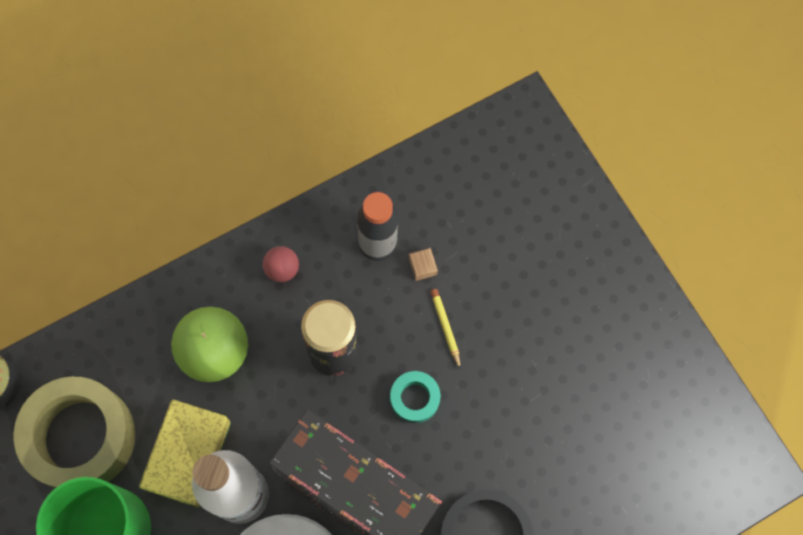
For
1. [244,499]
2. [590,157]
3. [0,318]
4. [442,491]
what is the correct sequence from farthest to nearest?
[0,318] → [590,157] → [442,491] → [244,499]

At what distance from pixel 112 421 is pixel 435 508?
372 millimetres

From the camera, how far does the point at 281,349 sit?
1223 mm

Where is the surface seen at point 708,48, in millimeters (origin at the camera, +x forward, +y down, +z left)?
(2068, -409, -575)

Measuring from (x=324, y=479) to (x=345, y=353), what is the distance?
0.549ft

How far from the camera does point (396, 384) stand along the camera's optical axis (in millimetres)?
1196

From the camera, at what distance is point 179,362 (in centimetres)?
116.3

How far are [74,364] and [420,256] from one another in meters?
0.399

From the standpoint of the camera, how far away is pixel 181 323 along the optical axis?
116.6cm

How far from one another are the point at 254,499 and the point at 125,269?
37.11 inches

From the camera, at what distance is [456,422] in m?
1.205

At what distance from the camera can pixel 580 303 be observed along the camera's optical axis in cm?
124.6

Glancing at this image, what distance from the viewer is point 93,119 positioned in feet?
6.558

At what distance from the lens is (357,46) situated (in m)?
2.053

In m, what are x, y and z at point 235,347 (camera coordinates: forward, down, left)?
(1.160, 0.084, 0.174)

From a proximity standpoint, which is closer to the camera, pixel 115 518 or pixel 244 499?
pixel 244 499

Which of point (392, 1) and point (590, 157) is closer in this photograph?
point (590, 157)
